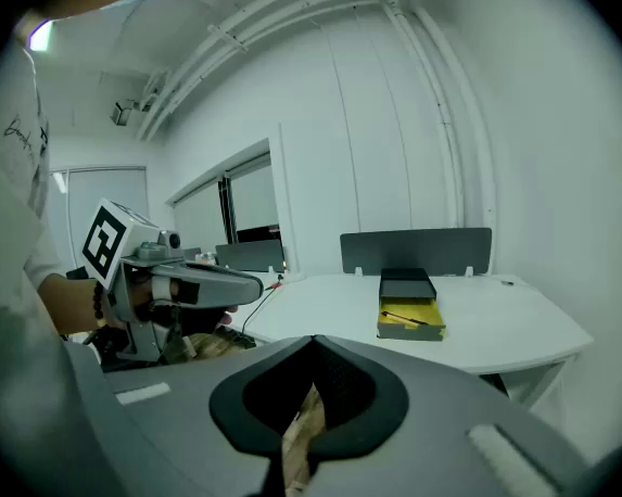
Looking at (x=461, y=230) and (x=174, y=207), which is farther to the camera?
(x=174, y=207)

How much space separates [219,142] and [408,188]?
5.486ft

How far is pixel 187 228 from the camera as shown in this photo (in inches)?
82.69

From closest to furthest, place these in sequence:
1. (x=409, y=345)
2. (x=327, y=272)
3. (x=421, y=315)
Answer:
(x=409, y=345), (x=421, y=315), (x=327, y=272)

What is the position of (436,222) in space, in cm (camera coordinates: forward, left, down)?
(78.2, -70.1, -14.9)

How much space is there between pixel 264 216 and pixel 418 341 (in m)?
1.452

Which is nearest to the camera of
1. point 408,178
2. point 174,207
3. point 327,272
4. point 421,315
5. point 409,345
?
point 409,345

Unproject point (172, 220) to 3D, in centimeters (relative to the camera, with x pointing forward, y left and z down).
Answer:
(223.3, 228.3, -47.8)

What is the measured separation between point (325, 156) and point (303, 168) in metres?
0.167

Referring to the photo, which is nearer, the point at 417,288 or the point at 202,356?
the point at 417,288

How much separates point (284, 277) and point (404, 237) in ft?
2.338

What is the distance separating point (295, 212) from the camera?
1139 millimetres

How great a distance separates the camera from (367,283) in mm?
806

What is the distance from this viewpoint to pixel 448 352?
11.91 inches

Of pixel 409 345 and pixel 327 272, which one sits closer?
pixel 409 345

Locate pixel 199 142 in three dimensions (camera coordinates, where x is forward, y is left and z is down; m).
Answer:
(1.488, 1.265, -1.214)

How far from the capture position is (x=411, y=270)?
68.2 centimetres

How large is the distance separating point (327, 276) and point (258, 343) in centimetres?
58.9

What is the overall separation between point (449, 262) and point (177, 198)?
123.52 inches

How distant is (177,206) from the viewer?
7.125 ft

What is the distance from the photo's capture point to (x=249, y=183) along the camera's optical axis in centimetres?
150.2

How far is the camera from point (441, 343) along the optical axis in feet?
1.117

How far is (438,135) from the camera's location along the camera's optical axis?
2.210ft
